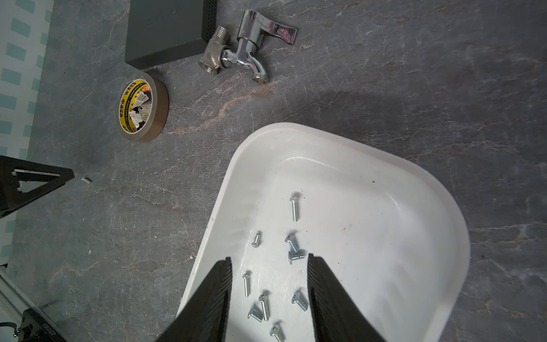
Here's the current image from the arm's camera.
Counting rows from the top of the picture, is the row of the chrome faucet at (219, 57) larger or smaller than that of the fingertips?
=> The row number is smaller for the chrome faucet at (219, 57).
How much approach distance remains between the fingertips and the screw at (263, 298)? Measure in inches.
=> 2.4 inches from the fingertips.
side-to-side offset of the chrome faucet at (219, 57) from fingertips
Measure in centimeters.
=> From here, 6.4 centimeters left.
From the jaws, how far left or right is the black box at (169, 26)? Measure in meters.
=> 0.147 meters left, approximately.
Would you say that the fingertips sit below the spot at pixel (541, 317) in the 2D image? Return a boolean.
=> False.
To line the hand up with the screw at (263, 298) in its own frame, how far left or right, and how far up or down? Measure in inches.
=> It's 0.3 inches left and 4.9 inches down in the gripper's frame.
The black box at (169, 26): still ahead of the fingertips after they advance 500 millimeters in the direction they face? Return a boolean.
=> False
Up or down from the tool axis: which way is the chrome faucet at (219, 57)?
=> Move up.
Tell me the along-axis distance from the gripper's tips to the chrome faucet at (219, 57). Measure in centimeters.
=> Looks like 20.3 centimeters.
